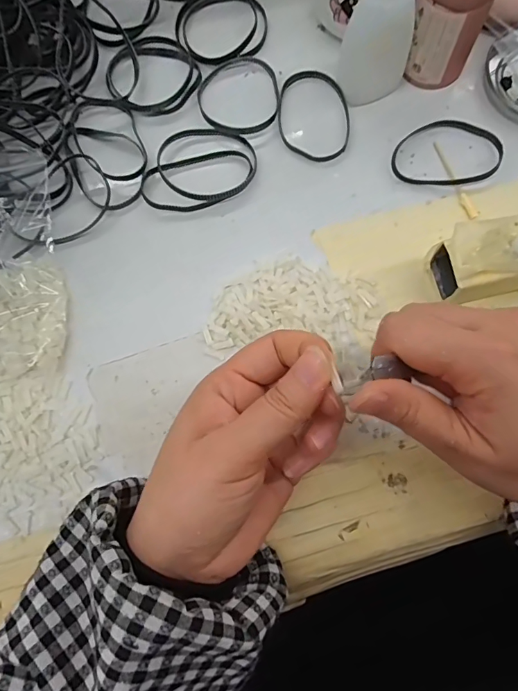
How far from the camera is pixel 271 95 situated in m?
0.30

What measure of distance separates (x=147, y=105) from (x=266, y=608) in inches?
12.45

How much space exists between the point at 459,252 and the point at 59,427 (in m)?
0.25

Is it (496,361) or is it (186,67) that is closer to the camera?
(496,361)

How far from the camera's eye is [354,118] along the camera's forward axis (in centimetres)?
29.7

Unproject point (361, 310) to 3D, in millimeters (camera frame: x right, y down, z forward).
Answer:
(62, -21, 261)

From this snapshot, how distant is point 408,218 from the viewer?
0.28m

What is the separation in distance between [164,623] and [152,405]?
0.413 ft

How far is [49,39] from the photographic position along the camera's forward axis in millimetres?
305

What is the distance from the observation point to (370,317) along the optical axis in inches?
10.22

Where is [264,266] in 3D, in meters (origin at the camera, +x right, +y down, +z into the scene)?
(0.004, -0.049, 0.273)

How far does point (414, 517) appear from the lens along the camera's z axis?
0.763ft

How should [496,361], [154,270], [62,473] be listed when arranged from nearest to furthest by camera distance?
1. [496,361]
2. [62,473]
3. [154,270]

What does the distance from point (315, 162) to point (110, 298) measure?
0.16m

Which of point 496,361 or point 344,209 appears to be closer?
point 496,361

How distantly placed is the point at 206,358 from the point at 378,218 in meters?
0.14

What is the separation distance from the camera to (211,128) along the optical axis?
0.30 m

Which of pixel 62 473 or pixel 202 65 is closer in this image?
pixel 62 473

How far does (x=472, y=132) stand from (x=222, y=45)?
18.2cm

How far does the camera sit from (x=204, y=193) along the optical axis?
11.12 inches

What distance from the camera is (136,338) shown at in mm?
268

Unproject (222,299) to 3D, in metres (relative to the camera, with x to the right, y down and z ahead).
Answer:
(-0.022, -0.028, 0.267)

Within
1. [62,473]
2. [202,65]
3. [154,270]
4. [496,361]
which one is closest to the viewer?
[496,361]
